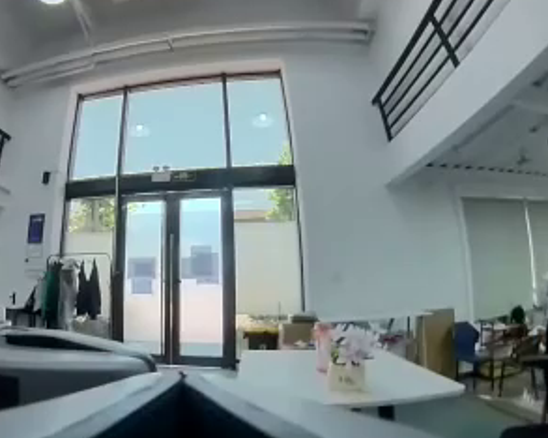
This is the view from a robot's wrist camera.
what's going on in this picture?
it's a bright, white-walled room with tall glass doors, clothes hanging on a rack to the left, and a white table with flowers on it near the middle.
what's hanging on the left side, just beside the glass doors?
those are clothes hanging on a rack.
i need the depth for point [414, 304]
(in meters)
3.64
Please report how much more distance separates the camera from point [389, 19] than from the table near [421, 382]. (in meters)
2.73
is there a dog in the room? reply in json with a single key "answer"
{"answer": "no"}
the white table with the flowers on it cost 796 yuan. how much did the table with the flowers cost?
it cost 796 yuan.
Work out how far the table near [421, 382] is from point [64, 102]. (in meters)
5.38
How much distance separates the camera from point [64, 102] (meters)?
3.64
